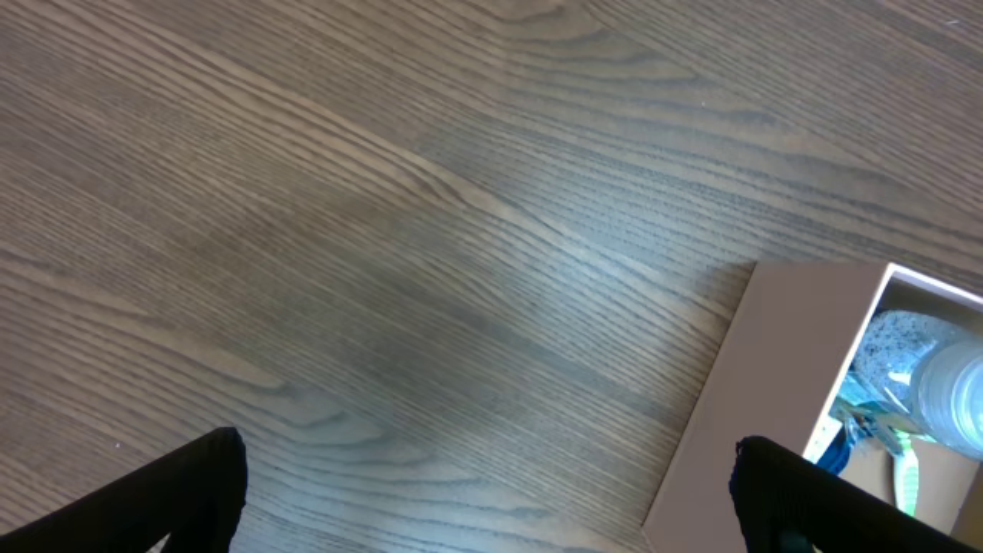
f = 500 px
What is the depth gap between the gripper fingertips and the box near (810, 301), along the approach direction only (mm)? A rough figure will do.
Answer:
142
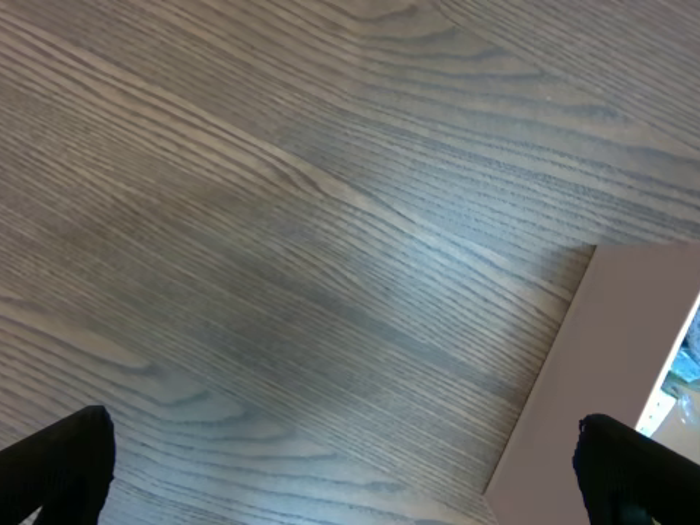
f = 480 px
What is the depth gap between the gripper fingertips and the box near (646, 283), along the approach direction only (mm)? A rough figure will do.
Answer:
145
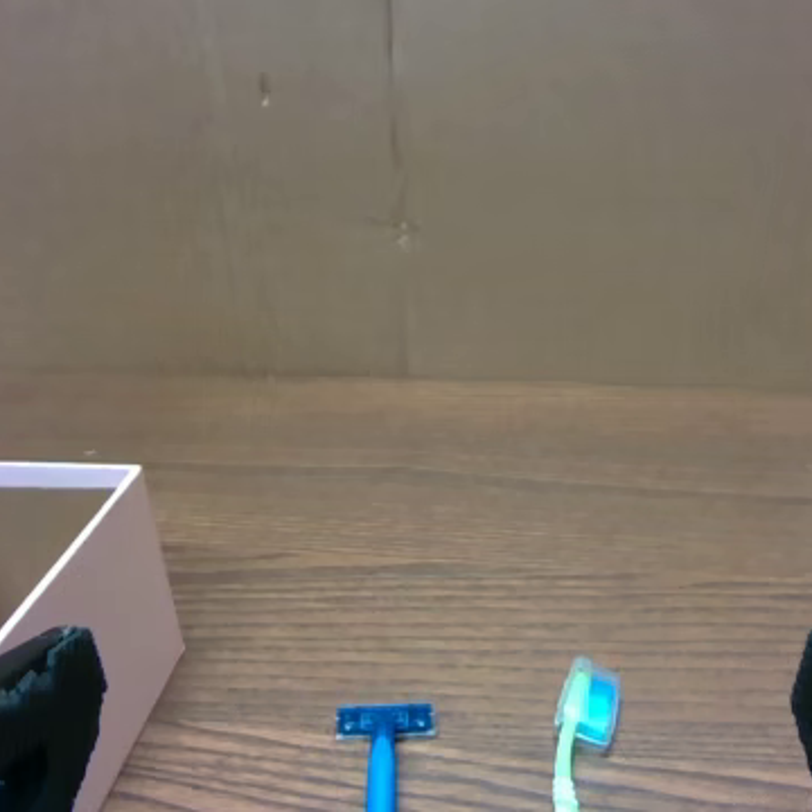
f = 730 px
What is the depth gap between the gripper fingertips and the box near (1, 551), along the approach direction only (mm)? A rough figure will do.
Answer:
210
